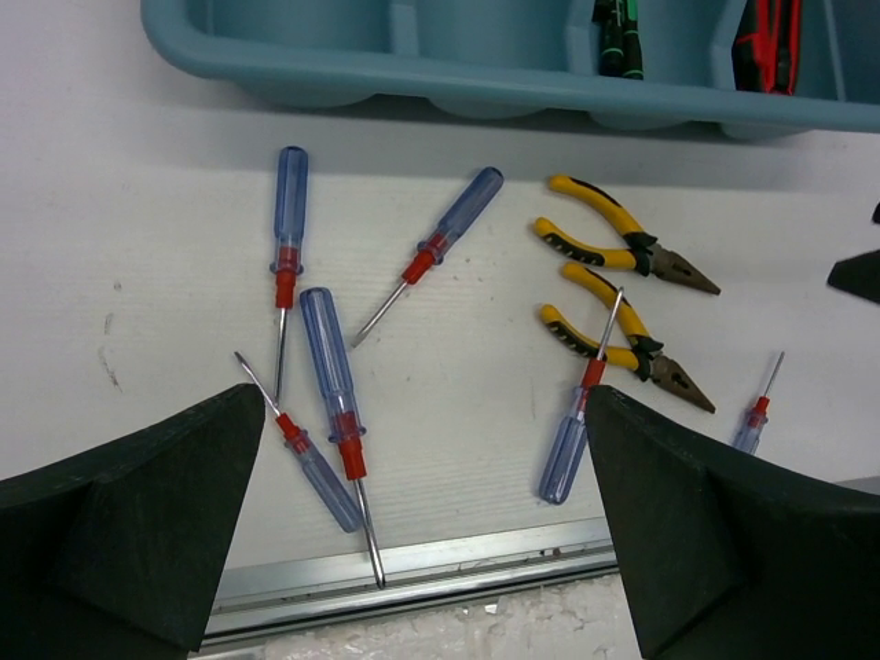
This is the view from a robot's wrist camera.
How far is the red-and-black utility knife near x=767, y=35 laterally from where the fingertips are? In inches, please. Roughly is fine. Right: 10 inches
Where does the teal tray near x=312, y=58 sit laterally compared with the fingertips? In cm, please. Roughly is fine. Left: 6 centimeters
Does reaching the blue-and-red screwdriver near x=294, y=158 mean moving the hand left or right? Left
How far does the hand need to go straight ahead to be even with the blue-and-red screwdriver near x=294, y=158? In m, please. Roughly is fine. 0.22 meters
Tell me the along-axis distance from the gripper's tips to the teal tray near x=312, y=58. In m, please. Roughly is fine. 0.19 meters
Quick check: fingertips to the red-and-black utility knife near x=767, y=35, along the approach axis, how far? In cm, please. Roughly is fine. 35 centimeters
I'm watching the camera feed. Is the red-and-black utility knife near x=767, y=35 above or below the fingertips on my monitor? Above
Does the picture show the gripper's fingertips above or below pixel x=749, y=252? Below
